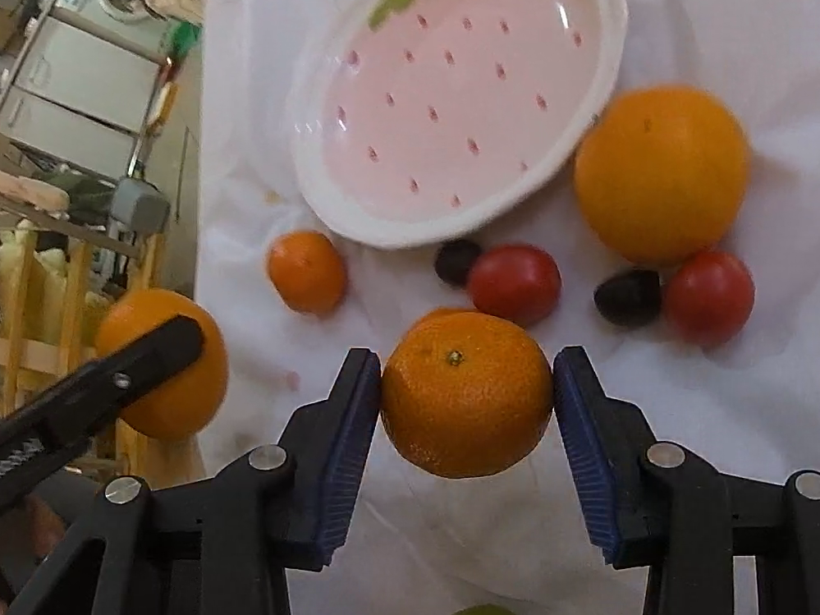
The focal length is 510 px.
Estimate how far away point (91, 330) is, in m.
1.342
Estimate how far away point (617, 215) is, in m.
0.156
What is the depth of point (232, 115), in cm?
34.8
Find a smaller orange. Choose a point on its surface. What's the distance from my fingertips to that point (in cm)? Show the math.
Where the fingertips would meet: at (470, 372), depth ≈ 12.9 cm
Smaller orange: at (306, 270), depth ≈ 23.9 cm
Ahead = object depth − fingertip depth = 23.9 − 12.9 = 11.0 cm
Right of the fingertips ≈ -7.9 cm
Down from the fingertips ≈ -1.8 cm
Total distance = √(ahead² + right² + down²) = √(11.0² + (-7.9)² + (-1.8)²) = 13.7 cm
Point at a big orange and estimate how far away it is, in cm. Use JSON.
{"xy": [466, 382], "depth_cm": 10.9}
